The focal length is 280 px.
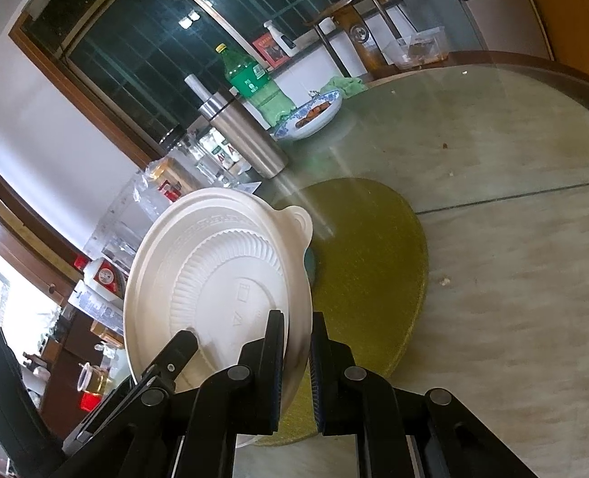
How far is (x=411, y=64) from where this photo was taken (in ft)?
1.736

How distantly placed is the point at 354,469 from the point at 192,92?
178.7cm

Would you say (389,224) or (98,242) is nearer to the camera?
(389,224)

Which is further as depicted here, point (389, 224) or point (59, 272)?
point (59, 272)

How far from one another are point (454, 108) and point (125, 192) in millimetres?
1739

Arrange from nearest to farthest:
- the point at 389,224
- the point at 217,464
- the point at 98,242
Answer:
the point at 217,464
the point at 389,224
the point at 98,242

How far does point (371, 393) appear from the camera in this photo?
0.067 meters

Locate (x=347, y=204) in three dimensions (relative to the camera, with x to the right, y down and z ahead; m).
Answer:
(0.060, -0.040, 0.313)

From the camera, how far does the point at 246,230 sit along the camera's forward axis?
6.72 inches

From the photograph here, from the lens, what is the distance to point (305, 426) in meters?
0.169

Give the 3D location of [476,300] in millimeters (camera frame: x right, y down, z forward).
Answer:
(132, 43, 168)

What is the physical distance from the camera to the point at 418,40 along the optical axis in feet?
1.509

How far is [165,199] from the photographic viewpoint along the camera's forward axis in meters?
0.481

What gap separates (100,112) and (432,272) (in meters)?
1.784

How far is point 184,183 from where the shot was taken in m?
0.480

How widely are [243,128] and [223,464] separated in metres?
0.478

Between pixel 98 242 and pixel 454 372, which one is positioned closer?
pixel 454 372

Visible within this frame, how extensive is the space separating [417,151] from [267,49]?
1362mm

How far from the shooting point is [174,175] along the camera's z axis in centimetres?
47.4

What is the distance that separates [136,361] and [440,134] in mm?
401

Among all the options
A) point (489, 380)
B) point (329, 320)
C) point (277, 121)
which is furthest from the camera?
point (277, 121)

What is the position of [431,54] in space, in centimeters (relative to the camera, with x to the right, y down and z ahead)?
(30.5, -41.7, 46.9)

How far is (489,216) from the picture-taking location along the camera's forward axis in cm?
19.9
